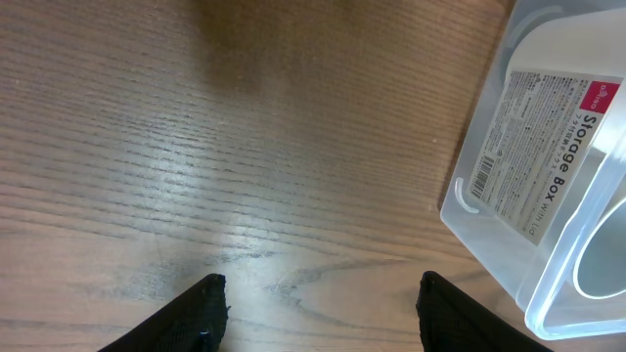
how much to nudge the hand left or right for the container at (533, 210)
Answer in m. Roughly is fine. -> Right by 0.10 m
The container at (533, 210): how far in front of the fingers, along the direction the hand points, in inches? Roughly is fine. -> 2 in
